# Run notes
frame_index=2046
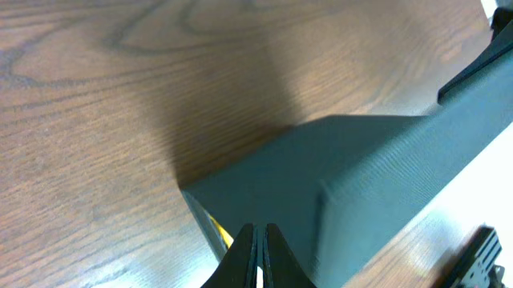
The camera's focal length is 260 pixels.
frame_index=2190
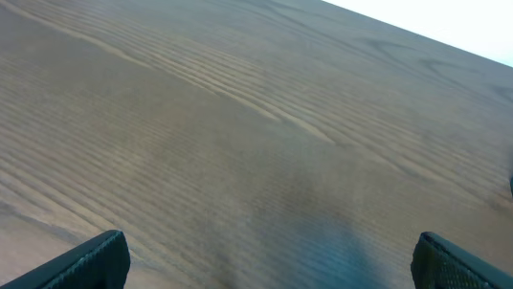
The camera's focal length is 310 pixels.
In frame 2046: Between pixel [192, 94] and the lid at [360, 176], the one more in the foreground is the lid at [360, 176].
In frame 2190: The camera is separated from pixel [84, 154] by 267mm.
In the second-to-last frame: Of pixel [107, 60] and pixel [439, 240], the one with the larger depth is pixel [439, 240].
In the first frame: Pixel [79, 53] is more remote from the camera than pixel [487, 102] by 126mm.
